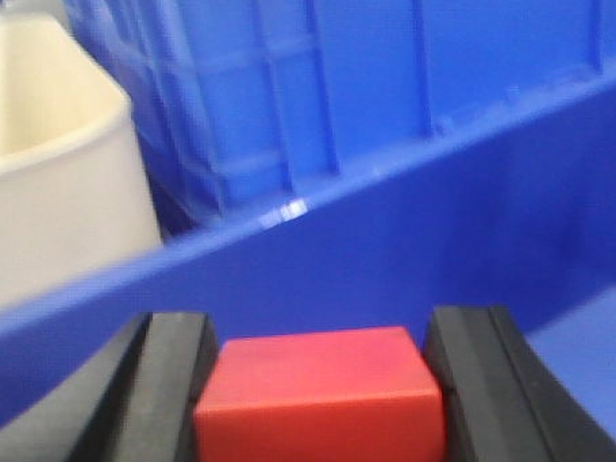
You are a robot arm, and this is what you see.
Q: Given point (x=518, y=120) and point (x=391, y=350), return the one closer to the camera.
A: point (x=391, y=350)
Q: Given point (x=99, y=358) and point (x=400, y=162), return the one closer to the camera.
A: point (x=99, y=358)
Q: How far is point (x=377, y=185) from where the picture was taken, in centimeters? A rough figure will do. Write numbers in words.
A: thirty-six centimetres
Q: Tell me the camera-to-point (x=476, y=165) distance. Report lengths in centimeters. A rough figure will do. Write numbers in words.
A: thirty-nine centimetres
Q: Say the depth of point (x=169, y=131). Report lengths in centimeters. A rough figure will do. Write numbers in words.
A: thirty-seven centimetres
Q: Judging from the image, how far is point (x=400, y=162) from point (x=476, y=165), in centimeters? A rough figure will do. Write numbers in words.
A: five centimetres
